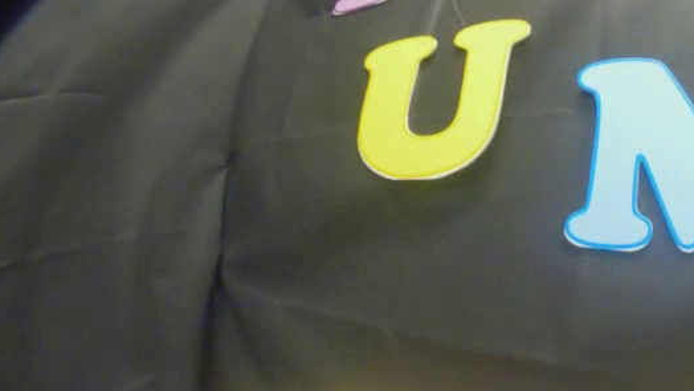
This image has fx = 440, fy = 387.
Q: Range to the spot at (293, 49) (millimetres)?
A: Estimated at 969 millimetres.
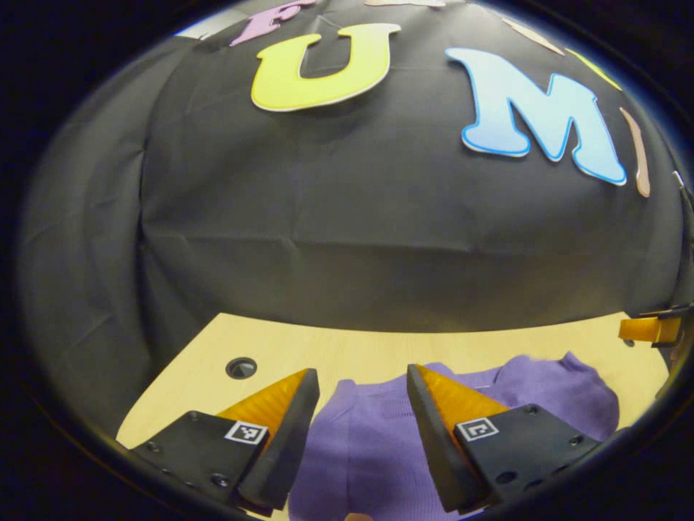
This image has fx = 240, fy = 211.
Q: Range to the wall near (368, 239) (millimetres)?
A: Estimated at 388 millimetres.
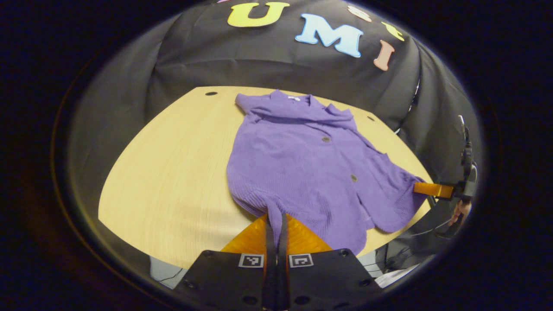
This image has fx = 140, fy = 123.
Q: Range to the purple buttoned garment near (302, 164) (millimetres)?
A: Estimated at 277 millimetres.
